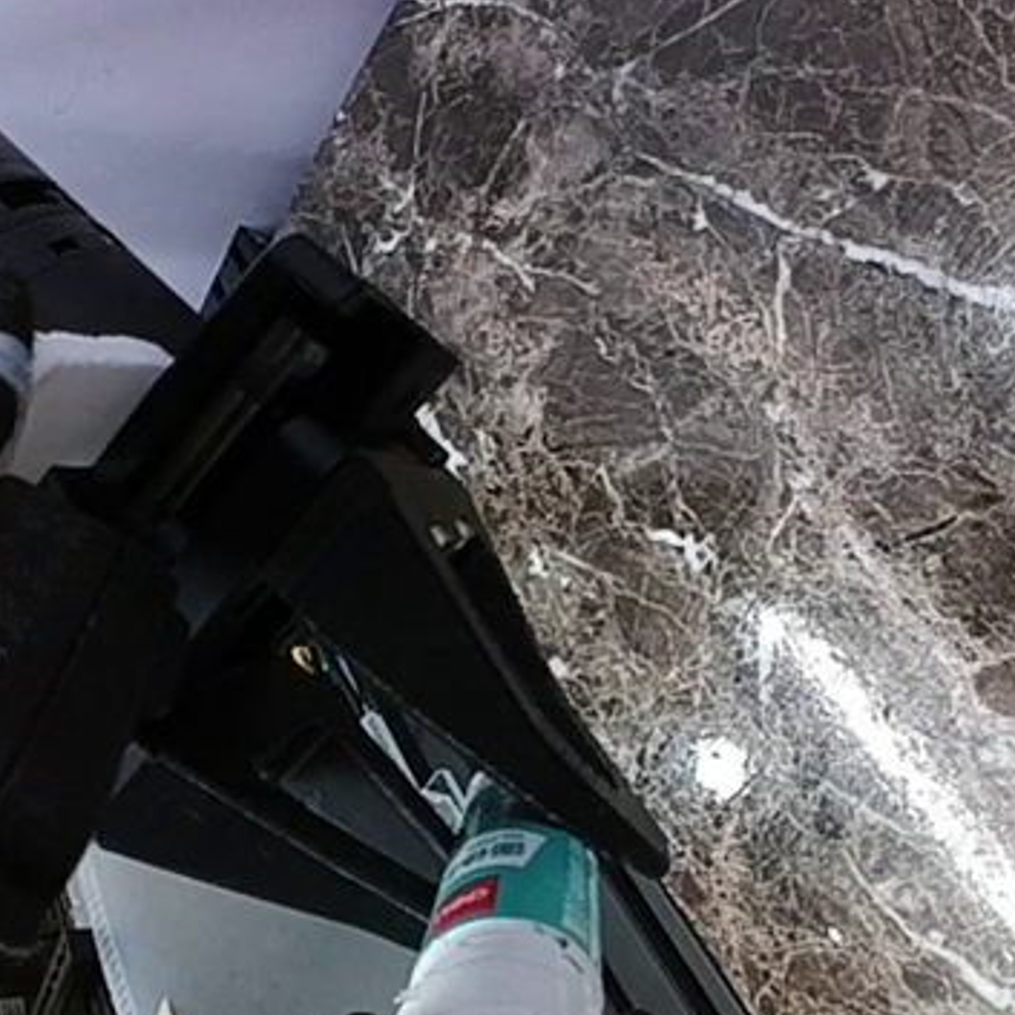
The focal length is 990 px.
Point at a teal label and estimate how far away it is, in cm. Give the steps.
Position in the image: (516, 869)
Edge pixels: (451, 862), (597, 878)
Size in pixels = sqrt((597 - 451)^2 + (878 - 862)^2) = 147 px
Real size: about 2.0 cm
Distance from the camera = focal length * real size / size in pixels = 990 * 2.0 / 147 = 13.5 cm
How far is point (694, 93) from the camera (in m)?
0.34
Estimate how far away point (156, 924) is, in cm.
60.8
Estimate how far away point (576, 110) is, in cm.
38.8
